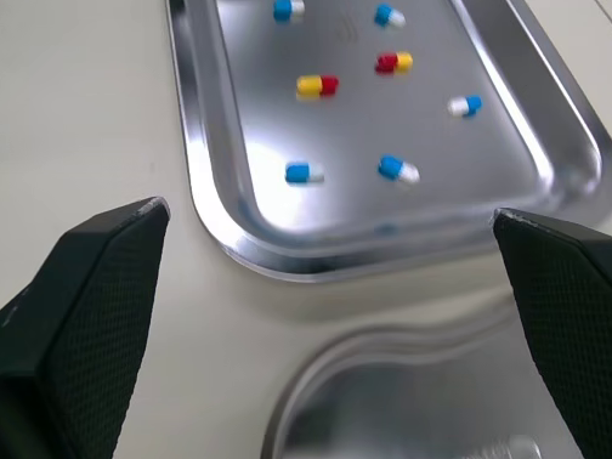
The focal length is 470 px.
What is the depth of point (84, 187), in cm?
21.6
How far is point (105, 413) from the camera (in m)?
0.069
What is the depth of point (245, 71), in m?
0.256
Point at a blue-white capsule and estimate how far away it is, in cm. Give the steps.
Location: (395, 169)
Edges: (379, 162), (419, 178)
Span in the image = √((419 - 379)² + (178 - 162)²) = 43 px
Real span ≈ 2.1 cm
Depth = focal length · real span / span in the image = 470 · 2.1 / 43 = 23.0 cm
